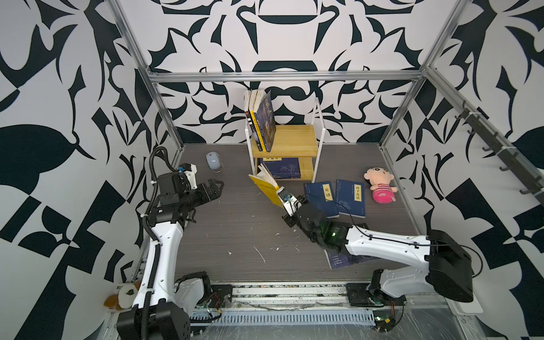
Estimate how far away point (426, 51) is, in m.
0.900
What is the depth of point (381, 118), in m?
1.165
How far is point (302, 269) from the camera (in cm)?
81.6
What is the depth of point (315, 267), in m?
0.823
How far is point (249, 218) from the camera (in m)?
0.950
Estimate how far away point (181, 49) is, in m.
0.880
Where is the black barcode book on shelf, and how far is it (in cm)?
(247, 93), 84.7 cm
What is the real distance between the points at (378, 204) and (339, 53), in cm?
68.4
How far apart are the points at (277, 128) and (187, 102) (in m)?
0.476
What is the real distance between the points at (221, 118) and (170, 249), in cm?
80.9
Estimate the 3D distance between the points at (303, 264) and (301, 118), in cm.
72.4
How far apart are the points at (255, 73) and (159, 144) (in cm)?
59.0
